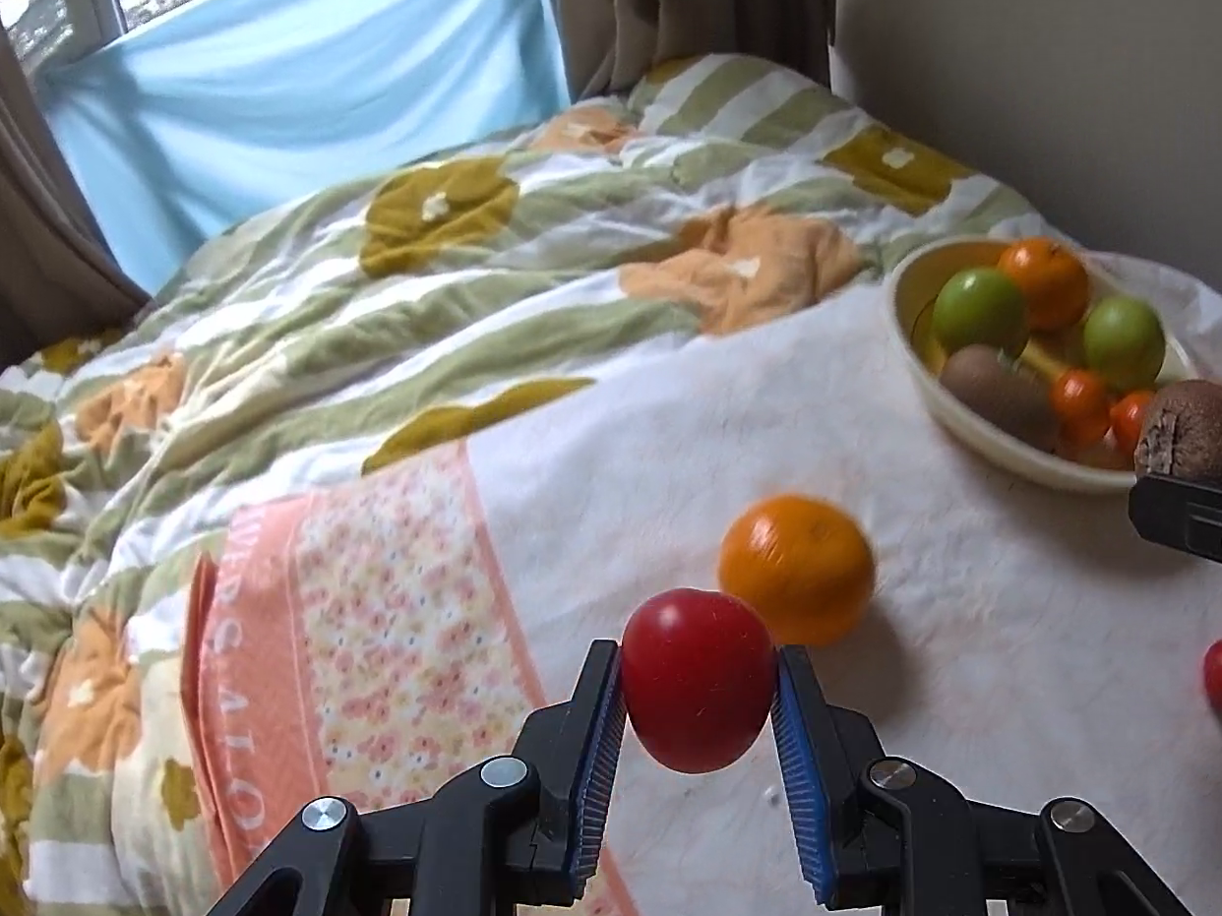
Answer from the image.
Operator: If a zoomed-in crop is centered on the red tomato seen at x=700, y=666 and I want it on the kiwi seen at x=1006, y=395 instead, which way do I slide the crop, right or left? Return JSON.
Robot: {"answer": "right"}
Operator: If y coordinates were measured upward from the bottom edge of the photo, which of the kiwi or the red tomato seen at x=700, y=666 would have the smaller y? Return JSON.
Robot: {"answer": "the red tomato"}
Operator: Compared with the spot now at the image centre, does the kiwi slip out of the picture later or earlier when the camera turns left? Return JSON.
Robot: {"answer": "earlier"}
